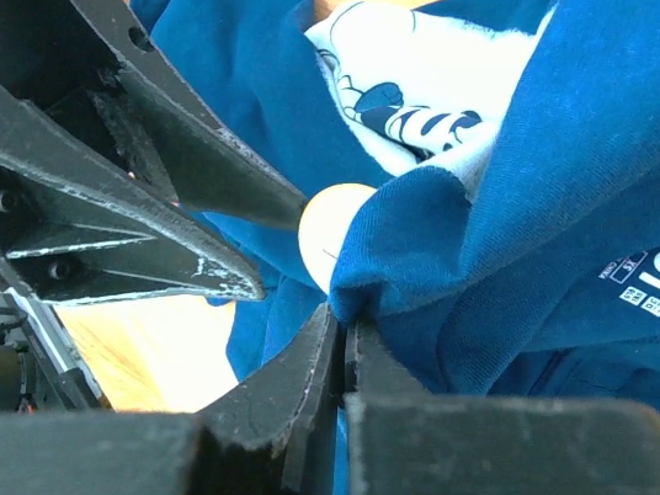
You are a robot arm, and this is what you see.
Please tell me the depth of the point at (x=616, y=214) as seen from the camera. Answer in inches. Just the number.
5.1
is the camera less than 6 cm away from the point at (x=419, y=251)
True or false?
false
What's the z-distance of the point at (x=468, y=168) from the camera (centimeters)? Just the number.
13.8
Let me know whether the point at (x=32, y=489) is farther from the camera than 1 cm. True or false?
true
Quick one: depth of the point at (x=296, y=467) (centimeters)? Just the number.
6.3
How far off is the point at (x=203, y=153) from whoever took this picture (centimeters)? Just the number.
17.8
